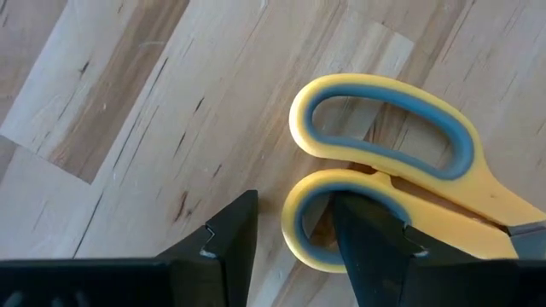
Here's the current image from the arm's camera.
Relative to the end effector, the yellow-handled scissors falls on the right.
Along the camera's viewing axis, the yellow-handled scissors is 0.104 m out.
